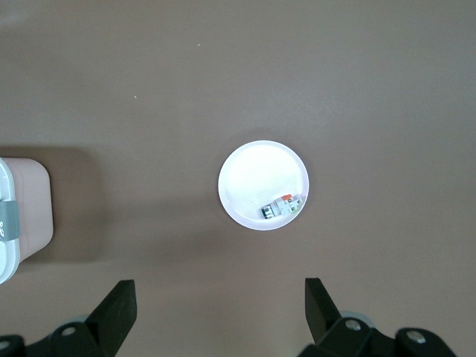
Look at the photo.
Q: Determine the distance from the white lidded box at (18,216) to the pink plate at (248,174).
[A] 85cm [B] 41cm
A: [B]
Q: The pink plate — how wide is it in reality?
[A] 31cm [B] 19cm
A: [B]
